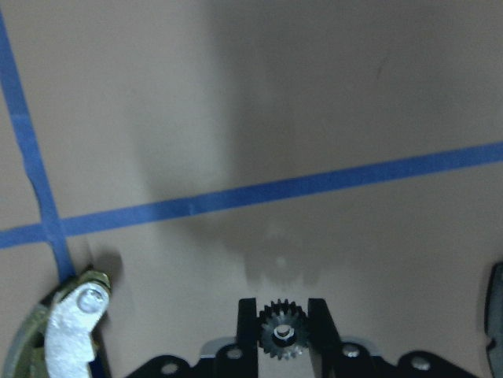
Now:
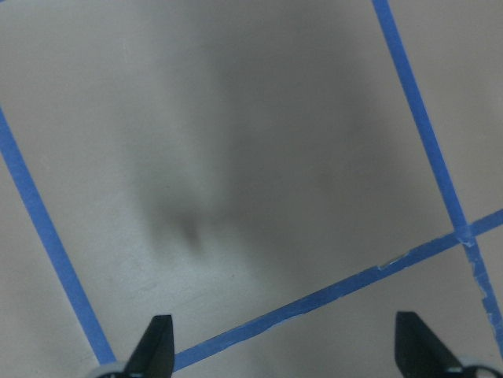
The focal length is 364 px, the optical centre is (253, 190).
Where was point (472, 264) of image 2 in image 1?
out of view
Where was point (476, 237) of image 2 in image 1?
out of view
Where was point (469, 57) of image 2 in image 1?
out of view
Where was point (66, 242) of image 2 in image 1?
out of view
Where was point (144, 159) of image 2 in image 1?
out of view
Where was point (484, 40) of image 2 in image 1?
out of view
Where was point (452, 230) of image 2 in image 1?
out of view
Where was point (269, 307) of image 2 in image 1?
out of view
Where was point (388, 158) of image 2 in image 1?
out of view
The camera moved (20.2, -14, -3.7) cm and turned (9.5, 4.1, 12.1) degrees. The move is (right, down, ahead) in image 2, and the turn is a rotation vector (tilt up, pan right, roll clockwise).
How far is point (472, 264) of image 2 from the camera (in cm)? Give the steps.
Same point in image 1: out of view, so can't triangulate
Depth by eye ≈ 24.6 cm
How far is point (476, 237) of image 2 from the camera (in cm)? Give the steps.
Same point in image 1: out of view, so can't triangulate
Depth by eye ≈ 24.5 cm
